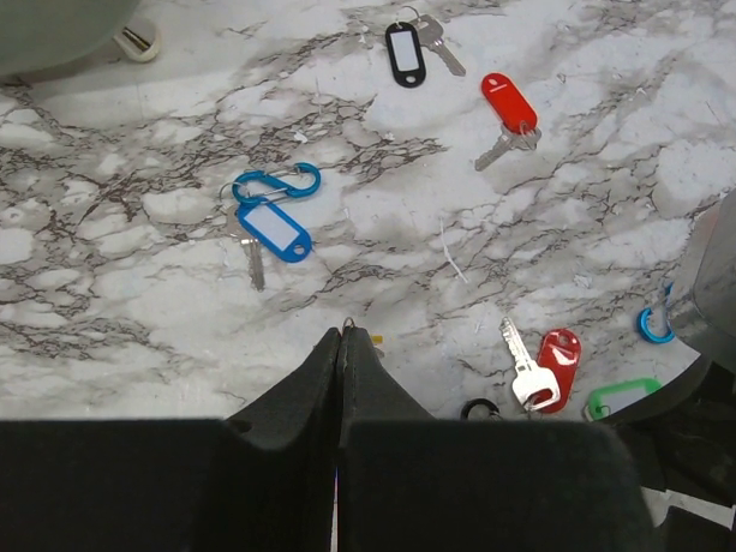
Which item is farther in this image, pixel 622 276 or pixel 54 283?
pixel 622 276

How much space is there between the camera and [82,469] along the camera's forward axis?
0.031 meters

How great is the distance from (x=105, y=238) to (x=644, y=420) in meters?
0.276

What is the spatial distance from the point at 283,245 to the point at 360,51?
0.146 meters

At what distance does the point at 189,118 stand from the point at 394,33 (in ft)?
0.479

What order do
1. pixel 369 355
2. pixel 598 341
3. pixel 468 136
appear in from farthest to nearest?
1. pixel 468 136
2. pixel 598 341
3. pixel 369 355

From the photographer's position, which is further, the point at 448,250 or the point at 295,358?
the point at 448,250

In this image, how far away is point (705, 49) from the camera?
0.343m

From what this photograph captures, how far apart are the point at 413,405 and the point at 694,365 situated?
13.0 cm

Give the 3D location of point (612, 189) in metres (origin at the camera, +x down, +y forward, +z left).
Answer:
(-0.056, 0.302, -0.158)

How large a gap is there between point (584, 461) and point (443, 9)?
0.361m

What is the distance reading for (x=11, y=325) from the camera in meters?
0.244

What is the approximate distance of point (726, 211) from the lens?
4.07 inches

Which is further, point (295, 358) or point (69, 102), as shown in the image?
point (69, 102)

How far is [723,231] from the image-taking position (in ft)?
0.324

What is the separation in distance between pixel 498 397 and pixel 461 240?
93 mm

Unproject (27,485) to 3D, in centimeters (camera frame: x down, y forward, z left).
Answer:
(1.4, 3.0, 2.2)

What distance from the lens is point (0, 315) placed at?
0.245m

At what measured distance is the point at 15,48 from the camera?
0.247 meters

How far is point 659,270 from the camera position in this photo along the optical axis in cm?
28.9

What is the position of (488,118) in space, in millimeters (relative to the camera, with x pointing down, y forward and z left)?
(-103, 308, -78)

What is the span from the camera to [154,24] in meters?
0.285

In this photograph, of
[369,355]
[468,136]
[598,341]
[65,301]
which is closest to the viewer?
[369,355]
